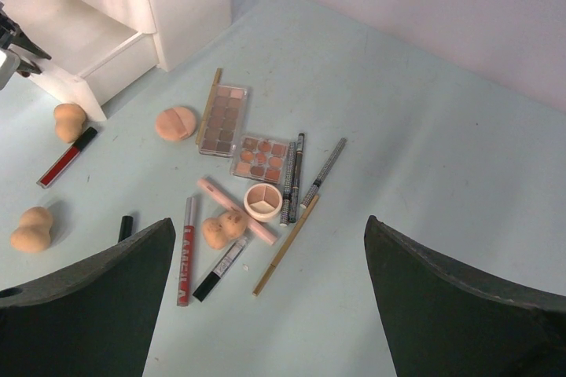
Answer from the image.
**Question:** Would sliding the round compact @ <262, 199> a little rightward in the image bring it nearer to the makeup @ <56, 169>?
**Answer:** No

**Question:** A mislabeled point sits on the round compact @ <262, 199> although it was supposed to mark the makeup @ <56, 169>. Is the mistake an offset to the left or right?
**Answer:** Right

